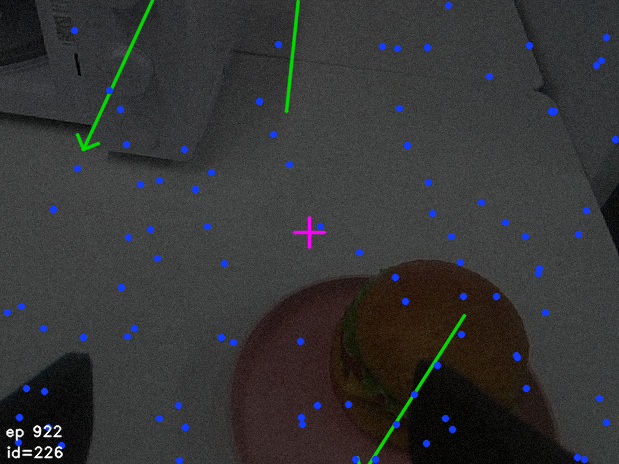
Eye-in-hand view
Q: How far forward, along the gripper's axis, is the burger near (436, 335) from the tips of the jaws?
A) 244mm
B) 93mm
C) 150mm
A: C
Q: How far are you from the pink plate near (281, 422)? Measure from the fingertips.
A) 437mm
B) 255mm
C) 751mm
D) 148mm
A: B
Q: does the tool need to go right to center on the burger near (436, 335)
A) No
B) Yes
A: B
